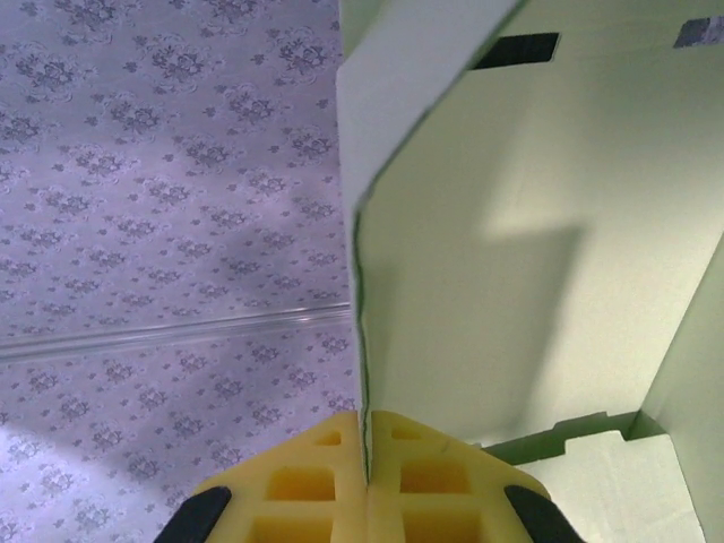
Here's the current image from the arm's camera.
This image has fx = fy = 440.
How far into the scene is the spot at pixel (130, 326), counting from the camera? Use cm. The depth is 81.4 centimetres.
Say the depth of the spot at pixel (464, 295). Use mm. 129 millimetres from the camera.
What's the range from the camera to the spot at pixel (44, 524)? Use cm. Maybe 64.5 centimetres.
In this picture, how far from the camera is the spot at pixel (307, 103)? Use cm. Approximately 51.3 centimetres.
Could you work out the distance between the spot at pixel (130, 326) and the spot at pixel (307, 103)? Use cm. Best guess: 55.9 centimetres.
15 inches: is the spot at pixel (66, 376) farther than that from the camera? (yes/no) Yes.
